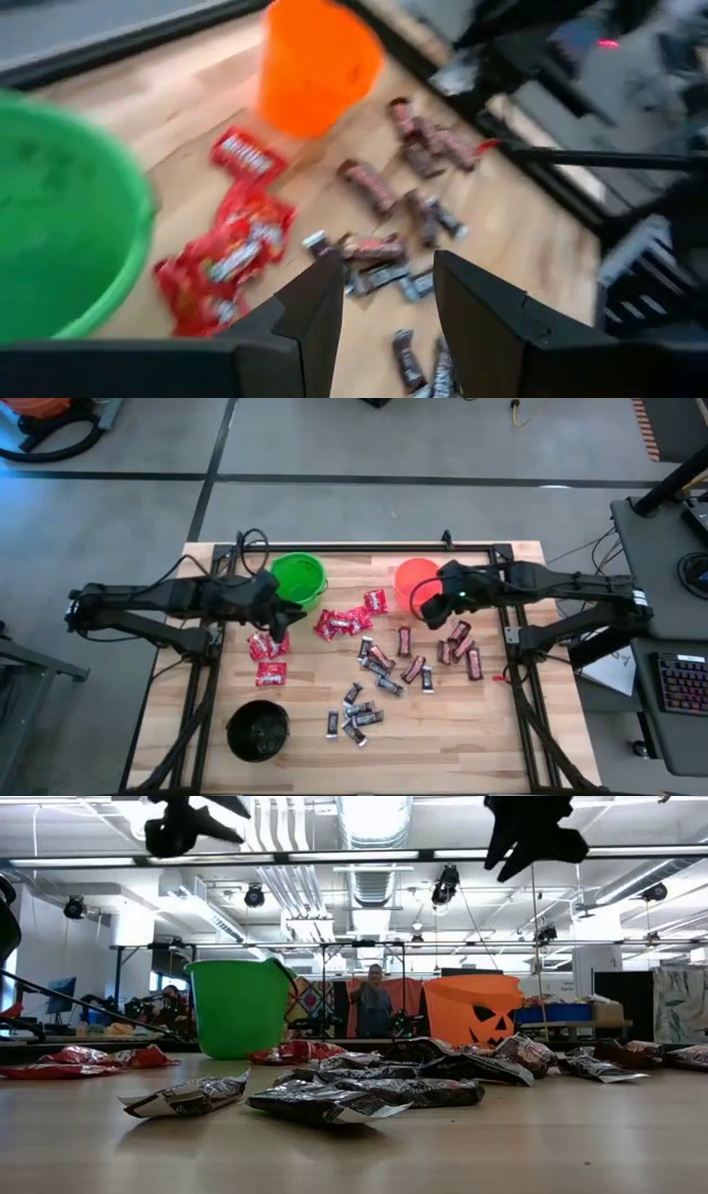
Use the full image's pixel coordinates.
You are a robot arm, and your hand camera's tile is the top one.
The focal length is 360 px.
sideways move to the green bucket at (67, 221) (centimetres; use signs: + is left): 24
